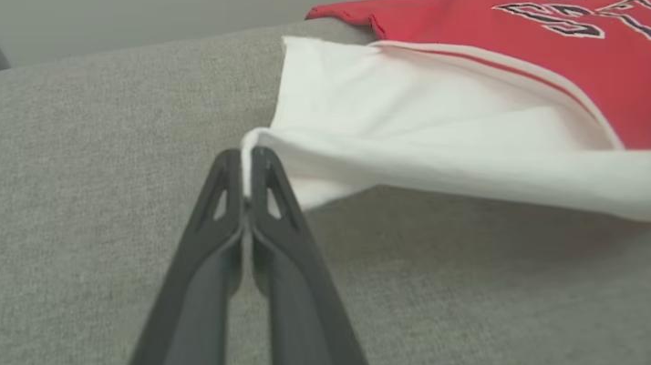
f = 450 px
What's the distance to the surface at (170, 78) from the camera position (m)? 0.234 meters
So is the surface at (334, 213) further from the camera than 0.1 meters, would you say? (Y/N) Y
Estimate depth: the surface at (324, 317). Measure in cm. 6.7 centimeters
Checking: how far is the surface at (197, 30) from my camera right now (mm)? 485 millimeters
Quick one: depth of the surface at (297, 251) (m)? 0.077 meters
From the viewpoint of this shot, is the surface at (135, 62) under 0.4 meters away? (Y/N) Y
